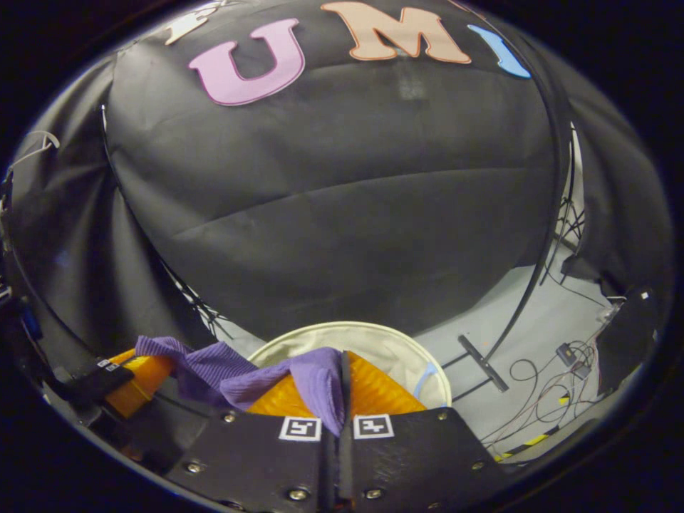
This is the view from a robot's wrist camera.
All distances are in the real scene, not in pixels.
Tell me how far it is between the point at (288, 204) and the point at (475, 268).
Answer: approximately 61.2cm
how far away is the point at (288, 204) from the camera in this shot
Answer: approximately 51.2cm
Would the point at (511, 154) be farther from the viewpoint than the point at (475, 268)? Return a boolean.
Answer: false
